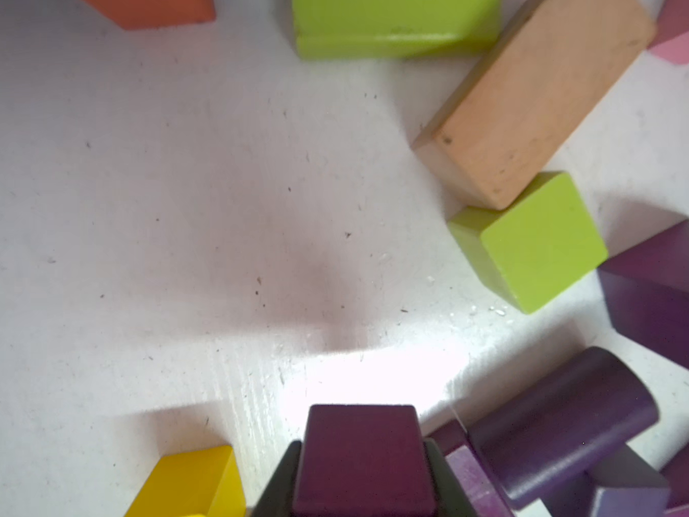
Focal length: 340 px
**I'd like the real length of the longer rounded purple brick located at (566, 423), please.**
It's 2.3 inches long.

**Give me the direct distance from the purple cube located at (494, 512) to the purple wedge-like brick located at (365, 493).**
They're about 3.6 inches apart.

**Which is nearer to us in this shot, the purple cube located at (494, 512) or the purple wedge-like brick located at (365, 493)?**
Looks like the purple wedge-like brick.

